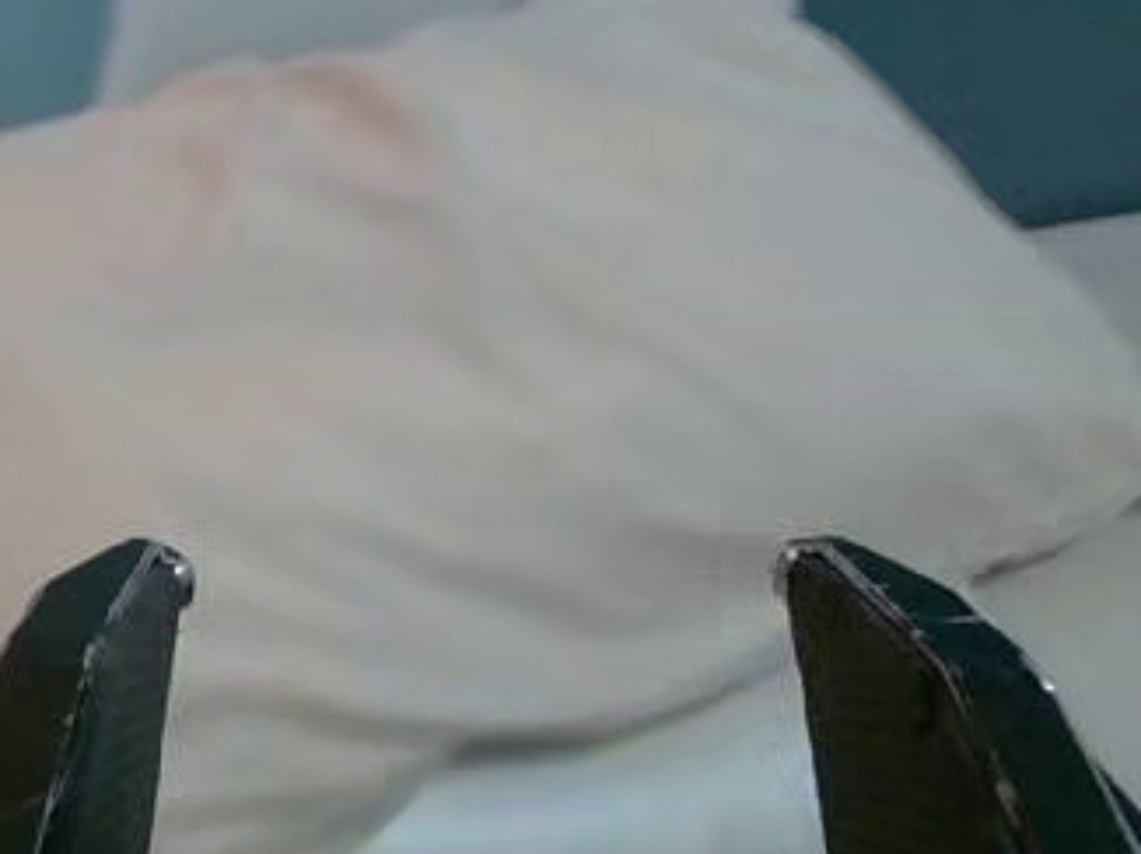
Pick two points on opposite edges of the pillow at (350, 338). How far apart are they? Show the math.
True span ≈ 30.5 cm
Edge pixels: (223, 72), (540, 735)
Span in pixels = √((540 - 223)² + (735 - 72)²) = 735 px
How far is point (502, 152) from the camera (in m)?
0.580
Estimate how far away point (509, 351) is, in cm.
53.2
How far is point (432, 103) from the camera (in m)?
0.595
